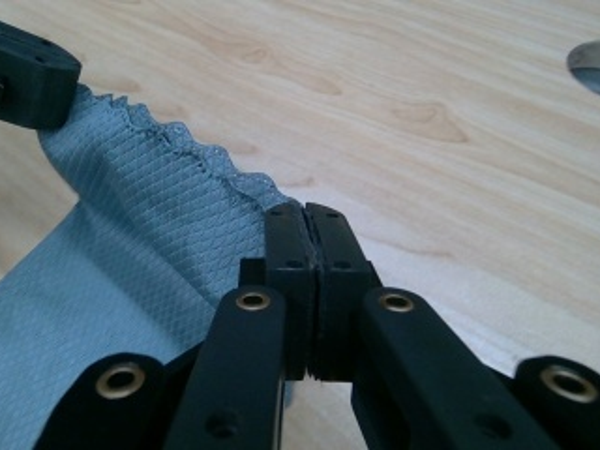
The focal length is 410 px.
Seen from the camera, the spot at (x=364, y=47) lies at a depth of 239 mm.
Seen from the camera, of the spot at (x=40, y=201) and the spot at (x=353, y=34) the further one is the spot at (x=353, y=34).
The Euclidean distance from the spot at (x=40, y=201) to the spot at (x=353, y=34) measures 195 mm.
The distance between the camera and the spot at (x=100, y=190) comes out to 134 mm.
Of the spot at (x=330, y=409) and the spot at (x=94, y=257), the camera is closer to the spot at (x=330, y=409).
